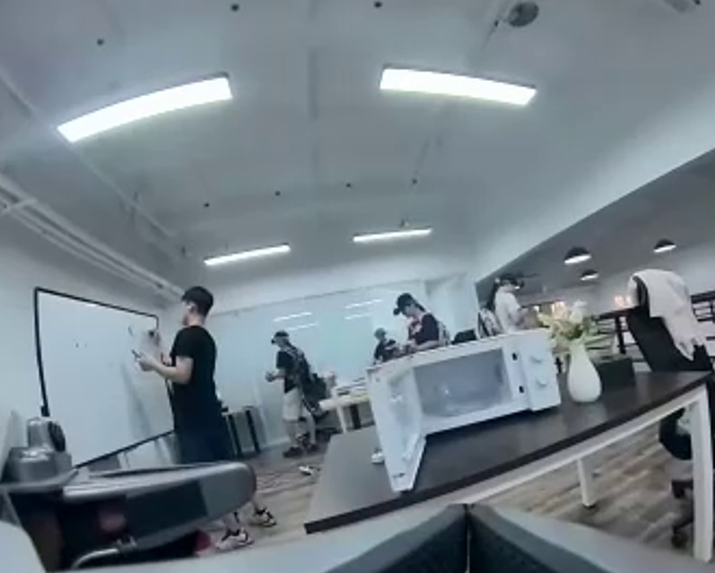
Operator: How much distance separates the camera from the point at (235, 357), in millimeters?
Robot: 5612 mm.
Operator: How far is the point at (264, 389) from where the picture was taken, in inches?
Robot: 214.7 in.
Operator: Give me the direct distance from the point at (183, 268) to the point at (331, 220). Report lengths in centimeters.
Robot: 270.8 cm.
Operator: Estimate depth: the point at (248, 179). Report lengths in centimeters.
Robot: 484.8 cm.
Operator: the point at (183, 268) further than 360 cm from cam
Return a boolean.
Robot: True
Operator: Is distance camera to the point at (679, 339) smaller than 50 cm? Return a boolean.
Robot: False
